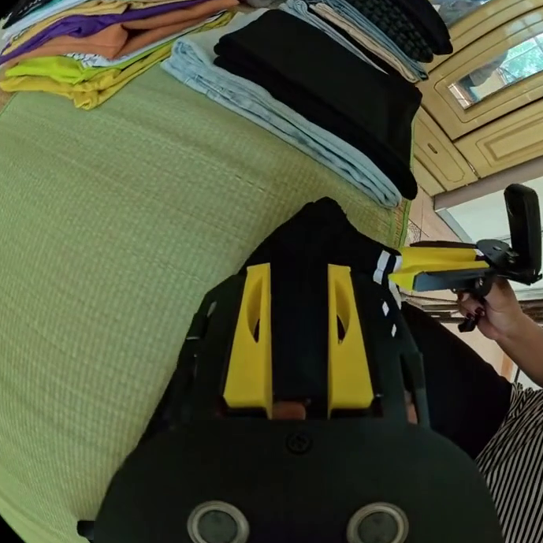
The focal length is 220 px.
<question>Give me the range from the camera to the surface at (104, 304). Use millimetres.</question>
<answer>212 mm</answer>
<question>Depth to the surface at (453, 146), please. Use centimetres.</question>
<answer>91.5 cm</answer>
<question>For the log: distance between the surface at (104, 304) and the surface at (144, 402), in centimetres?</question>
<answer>12.0 cm</answer>
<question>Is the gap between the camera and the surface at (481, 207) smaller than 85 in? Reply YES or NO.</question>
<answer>YES</answer>
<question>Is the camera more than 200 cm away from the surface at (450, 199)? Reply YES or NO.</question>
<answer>NO</answer>
